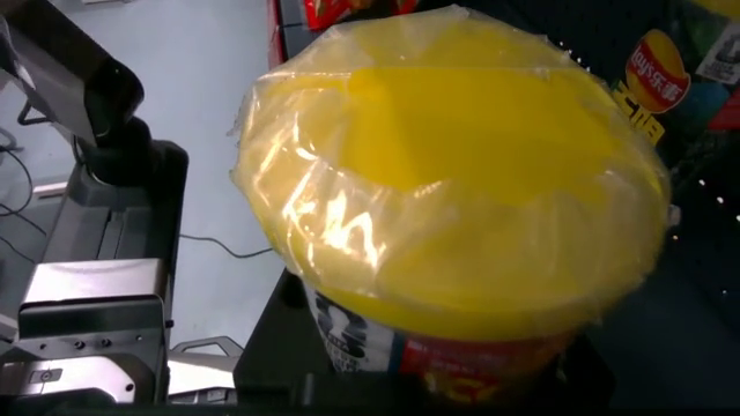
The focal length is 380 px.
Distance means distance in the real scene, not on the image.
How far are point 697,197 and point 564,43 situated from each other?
8.62 inches

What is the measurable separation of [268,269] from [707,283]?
1.17 metres

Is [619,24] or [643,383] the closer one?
[643,383]

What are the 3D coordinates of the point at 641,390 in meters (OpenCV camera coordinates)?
(0.187, 0.125, 0.256)

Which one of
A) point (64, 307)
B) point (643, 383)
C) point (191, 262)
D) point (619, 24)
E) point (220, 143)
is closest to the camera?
point (643, 383)

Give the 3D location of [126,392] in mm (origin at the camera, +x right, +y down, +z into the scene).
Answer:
(-249, 191, 387)

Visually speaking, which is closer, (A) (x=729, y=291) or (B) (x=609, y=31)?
(A) (x=729, y=291)

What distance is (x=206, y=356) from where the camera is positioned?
3.122ft

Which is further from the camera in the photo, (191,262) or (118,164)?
(191,262)

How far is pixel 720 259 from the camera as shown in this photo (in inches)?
11.09

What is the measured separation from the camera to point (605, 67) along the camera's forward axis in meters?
0.37

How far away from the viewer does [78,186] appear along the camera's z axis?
1.651 ft

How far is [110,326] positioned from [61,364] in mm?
53

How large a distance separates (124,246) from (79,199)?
0.10 metres

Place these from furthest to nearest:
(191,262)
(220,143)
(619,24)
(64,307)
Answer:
(220,143)
(191,262)
(64,307)
(619,24)

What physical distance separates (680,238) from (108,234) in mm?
609

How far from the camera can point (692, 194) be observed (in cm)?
29.9

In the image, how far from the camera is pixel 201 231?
4.366 ft

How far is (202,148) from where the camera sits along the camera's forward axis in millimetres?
1556

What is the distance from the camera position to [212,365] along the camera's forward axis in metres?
0.93

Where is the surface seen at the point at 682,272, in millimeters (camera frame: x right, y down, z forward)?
(255, 53, 303)

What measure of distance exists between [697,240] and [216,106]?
1761 millimetres

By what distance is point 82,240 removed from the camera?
0.47 metres
